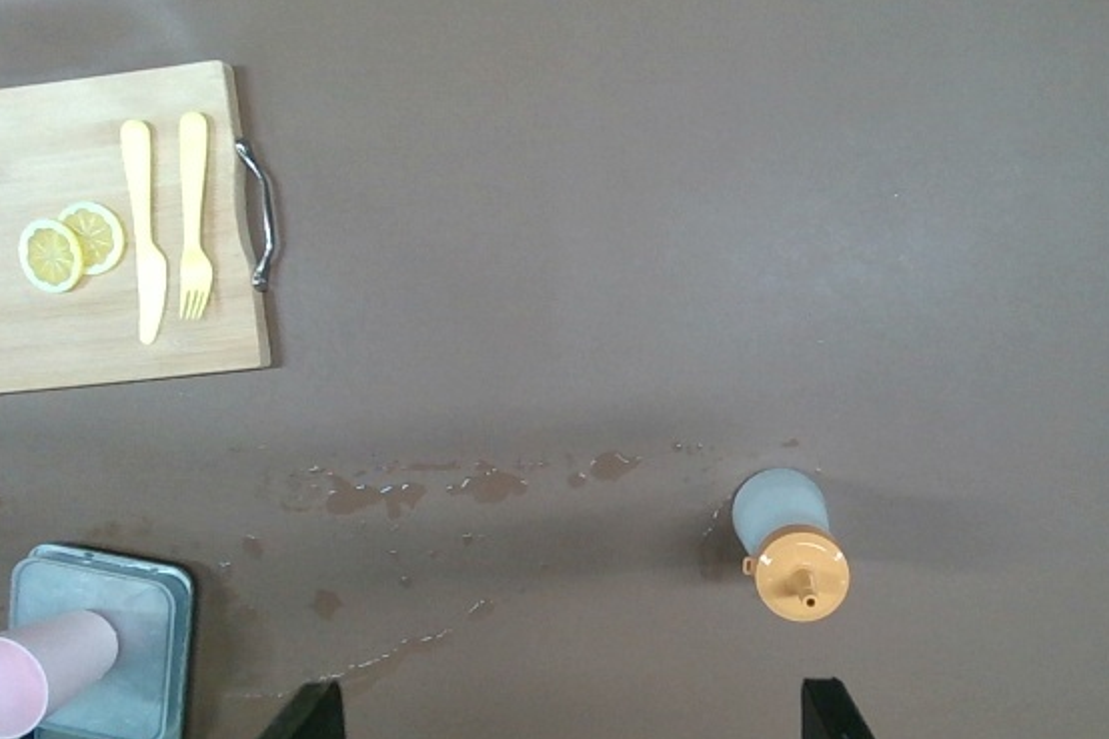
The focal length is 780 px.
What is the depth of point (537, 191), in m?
0.595
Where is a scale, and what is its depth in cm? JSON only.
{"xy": [113, 735], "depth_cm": 64.0}
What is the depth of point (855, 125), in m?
0.565
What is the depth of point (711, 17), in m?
0.569
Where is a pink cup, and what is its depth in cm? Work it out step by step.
Pixel: (37, 665)
Edge pixels: (31, 625), (55, 707)
Span in the image = √((55 − 31)² + (707 − 625)²) = 85 px
Actual span ≈ 6.4 cm
Distance = focal length × actual span / span in the image = 780 × 6.4 / 85 = 58.7 cm
